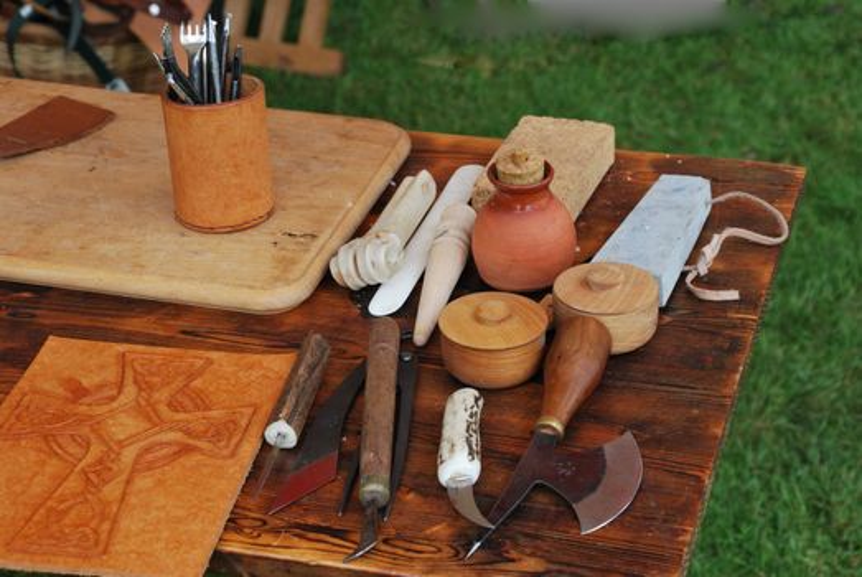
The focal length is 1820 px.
The distance of the wooden stick tool at [295, 401] from the white bone tool at [422, 244] is about 0.8 ft.
The photo places the leather tool holder at [220, 160] at a depth of 4.8 ft.
Seen from the camera, the white bone tool at [422, 244] lies at a depth of 4.9 ft.
From the camera's viewpoint, the closer of the cork block at [562, 154] and the wooden stick tool at [295, 401] is the wooden stick tool.
